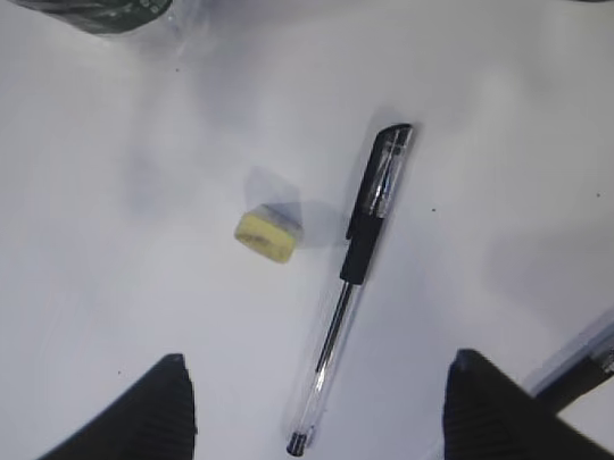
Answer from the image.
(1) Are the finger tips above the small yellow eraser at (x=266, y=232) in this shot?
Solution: no
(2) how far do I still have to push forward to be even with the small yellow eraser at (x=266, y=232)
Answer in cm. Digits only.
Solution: 9.2
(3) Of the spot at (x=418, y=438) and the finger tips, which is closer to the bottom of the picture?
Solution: the spot at (x=418, y=438)
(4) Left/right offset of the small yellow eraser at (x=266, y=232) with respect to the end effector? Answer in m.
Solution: left by 0.016
